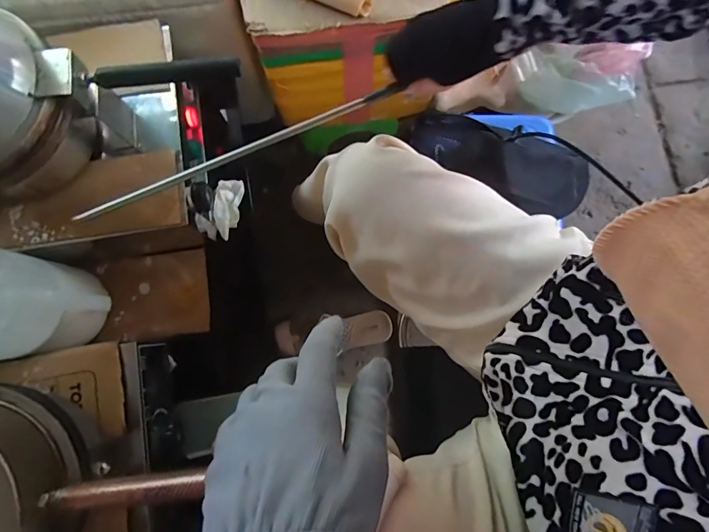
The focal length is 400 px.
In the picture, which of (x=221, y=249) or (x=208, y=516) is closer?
(x=208, y=516)

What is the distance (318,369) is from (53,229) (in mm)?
455

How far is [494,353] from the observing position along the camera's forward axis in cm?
28.9

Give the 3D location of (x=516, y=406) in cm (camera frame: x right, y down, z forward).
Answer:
(10.8, 9.4, 26.5)

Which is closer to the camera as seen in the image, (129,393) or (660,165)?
(129,393)

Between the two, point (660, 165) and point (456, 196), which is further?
point (660, 165)

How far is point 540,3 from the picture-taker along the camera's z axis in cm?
32.5

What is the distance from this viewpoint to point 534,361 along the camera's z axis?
0.895 feet

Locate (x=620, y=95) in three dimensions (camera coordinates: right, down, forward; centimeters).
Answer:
(42.1, -27.0, 62.8)

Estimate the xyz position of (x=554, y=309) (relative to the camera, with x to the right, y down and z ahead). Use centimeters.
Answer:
(13.8, 3.0, 27.3)

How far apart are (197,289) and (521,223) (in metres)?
0.45

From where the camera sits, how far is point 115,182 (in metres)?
0.48

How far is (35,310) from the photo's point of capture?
0.43 metres

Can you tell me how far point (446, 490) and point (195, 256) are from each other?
46.8cm

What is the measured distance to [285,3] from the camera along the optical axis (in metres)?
0.53

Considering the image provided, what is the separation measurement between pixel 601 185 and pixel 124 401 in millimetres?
1005

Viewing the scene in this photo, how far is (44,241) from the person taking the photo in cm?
48.4

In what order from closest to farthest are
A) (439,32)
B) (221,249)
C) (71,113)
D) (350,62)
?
(439,32)
(71,113)
(350,62)
(221,249)

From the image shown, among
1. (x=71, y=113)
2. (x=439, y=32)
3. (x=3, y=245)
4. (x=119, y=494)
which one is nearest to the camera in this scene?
(x=119, y=494)

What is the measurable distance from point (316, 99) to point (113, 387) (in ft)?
1.70

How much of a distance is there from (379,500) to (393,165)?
313 millimetres

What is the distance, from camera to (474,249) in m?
0.40

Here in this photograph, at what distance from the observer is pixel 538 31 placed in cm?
33.9
